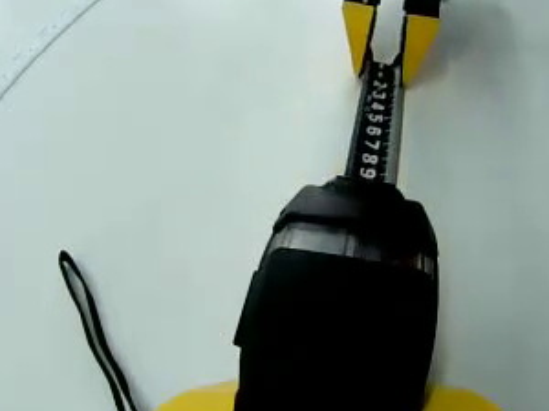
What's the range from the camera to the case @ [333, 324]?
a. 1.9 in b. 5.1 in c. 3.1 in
c

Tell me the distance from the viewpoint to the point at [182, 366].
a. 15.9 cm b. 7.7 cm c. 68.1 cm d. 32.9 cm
a

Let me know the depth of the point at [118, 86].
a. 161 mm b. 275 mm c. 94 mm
b

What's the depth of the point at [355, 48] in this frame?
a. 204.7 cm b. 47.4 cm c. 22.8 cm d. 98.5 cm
c

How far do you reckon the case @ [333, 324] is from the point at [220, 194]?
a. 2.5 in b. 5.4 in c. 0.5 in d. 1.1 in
b

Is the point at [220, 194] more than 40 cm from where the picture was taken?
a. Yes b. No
b

